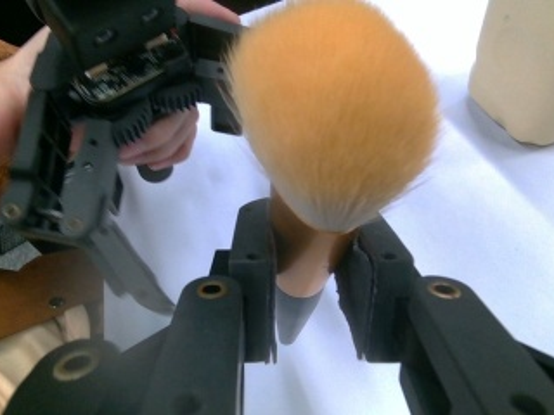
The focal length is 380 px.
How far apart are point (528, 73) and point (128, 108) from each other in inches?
8.99

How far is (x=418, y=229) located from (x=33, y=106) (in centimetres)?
22.3

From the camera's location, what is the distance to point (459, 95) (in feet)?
1.002

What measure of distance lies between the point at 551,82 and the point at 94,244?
0.832 feet

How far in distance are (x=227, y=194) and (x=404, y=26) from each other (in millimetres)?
245

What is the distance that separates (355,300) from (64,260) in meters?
0.452

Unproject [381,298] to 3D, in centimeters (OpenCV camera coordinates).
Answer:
(2.1, 1.9, 7.7)

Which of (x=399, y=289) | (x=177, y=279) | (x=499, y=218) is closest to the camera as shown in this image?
(x=399, y=289)

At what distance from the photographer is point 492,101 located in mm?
269

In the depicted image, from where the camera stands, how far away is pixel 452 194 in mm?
259

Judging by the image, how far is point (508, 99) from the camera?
253mm

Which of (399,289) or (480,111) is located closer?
(399,289)

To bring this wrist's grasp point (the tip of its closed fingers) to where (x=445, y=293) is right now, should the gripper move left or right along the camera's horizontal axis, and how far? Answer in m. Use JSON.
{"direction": "right", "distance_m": 0.024}

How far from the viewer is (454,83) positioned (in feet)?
1.031

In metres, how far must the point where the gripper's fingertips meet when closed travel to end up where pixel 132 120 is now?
0.093

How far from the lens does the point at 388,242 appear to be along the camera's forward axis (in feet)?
0.264

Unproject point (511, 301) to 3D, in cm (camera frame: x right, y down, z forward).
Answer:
(13.3, 5.4, 21.5)

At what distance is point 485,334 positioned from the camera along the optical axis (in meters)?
0.057

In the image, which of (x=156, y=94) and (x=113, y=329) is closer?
(x=156, y=94)

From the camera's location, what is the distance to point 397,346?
0.257ft

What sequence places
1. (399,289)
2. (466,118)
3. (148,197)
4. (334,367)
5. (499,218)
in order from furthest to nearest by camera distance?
(148,197), (466,118), (499,218), (334,367), (399,289)

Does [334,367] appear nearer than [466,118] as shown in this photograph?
Yes

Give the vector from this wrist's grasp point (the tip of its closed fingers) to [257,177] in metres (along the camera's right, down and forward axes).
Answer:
(-0.023, -0.031, 0.192)

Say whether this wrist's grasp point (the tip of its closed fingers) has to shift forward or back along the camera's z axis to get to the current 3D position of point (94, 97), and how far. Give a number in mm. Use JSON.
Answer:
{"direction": "forward", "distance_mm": 35}

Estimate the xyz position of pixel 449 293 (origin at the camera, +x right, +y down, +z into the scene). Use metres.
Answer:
(0.032, 0.016, 0.070)

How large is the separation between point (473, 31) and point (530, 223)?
8.01 inches

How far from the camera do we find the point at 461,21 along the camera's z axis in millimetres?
356
